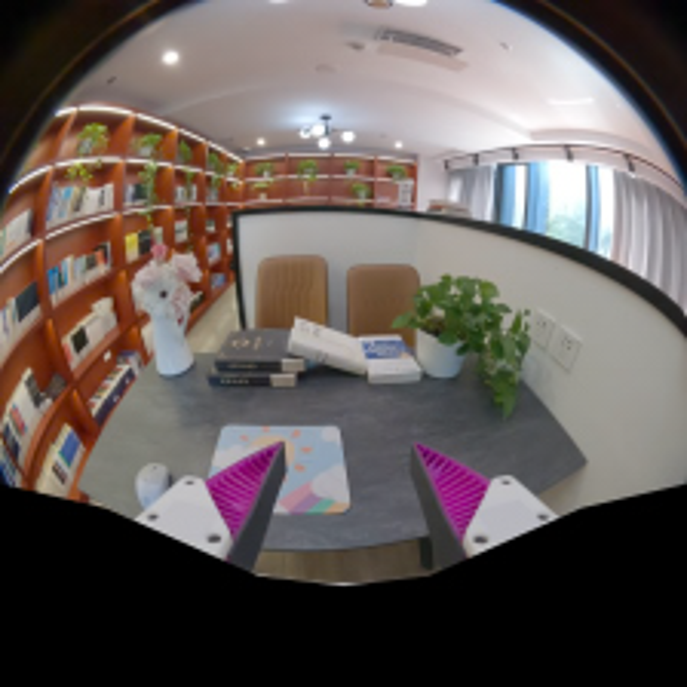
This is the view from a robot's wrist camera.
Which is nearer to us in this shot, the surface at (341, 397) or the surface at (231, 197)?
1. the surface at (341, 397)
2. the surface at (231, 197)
1
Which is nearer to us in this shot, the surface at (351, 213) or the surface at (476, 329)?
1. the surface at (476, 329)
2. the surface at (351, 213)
1
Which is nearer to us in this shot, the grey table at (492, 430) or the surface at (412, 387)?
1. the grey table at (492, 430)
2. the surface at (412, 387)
1
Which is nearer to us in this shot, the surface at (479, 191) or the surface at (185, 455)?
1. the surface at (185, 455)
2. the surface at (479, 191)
1
